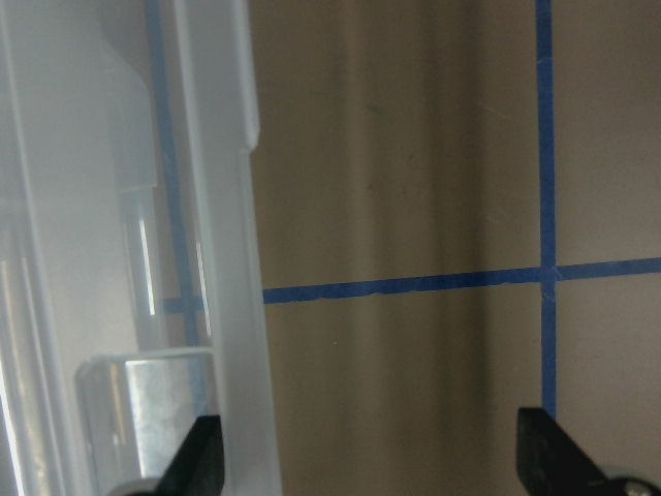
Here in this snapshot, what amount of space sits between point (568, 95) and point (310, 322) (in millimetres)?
219

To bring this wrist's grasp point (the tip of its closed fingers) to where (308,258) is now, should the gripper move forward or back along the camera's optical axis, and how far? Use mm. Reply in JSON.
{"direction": "forward", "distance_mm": 153}

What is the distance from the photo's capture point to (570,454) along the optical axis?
4.57 inches

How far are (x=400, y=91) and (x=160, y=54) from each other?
14.8 cm

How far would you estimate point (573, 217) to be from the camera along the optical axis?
313mm

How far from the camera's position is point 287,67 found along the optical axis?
0.295m

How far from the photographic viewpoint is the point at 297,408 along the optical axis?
328mm

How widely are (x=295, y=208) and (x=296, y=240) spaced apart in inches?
0.82

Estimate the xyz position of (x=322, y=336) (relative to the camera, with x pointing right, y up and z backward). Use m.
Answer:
(-0.007, -0.059, -0.321)

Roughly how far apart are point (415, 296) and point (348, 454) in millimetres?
121

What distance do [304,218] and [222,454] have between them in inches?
7.27

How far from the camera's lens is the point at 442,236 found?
313mm

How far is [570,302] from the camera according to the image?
321 mm

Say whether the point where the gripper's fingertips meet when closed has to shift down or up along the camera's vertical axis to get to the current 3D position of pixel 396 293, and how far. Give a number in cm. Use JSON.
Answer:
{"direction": "up", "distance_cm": 2.7}

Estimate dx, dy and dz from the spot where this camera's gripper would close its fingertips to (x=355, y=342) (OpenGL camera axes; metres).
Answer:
(0.004, -0.006, -0.162)

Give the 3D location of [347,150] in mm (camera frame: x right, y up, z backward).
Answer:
(9, 62, -303)

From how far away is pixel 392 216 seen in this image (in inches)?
12.20

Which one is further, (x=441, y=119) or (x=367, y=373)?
(x=367, y=373)

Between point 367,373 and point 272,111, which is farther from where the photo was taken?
point 367,373

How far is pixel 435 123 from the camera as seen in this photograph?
0.302 m

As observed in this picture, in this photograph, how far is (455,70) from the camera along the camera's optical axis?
29.8cm

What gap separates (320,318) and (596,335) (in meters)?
0.187

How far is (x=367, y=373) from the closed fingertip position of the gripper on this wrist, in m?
0.168

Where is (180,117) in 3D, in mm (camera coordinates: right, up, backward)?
(-94, 81, -297)
